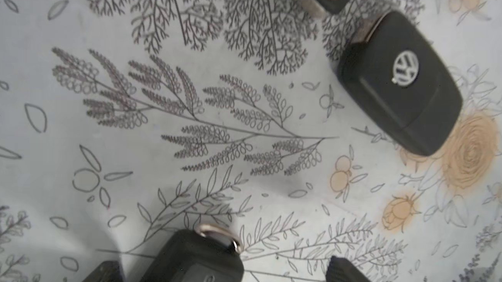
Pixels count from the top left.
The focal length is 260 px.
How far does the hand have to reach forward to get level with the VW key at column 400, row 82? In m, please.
0.034 m.
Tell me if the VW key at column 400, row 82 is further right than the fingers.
Yep.
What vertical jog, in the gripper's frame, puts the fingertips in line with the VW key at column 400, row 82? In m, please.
Up 0.056 m.
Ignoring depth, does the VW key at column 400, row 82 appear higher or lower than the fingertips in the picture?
Higher.
